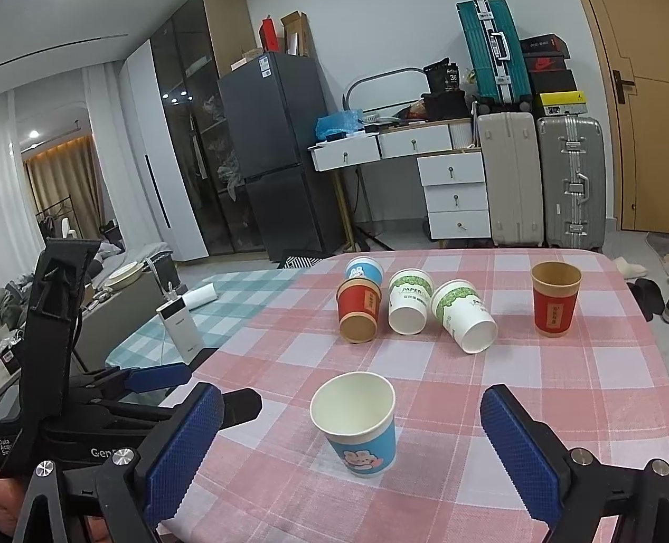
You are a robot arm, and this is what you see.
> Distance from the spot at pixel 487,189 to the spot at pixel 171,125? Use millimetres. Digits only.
2619
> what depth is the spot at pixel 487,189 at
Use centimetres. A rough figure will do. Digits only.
155
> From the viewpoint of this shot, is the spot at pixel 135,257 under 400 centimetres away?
Yes.
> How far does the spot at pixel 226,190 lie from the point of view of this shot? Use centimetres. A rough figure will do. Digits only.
255
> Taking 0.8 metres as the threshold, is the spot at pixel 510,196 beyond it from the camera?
Yes.
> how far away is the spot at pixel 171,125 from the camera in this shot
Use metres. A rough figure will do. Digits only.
2.47
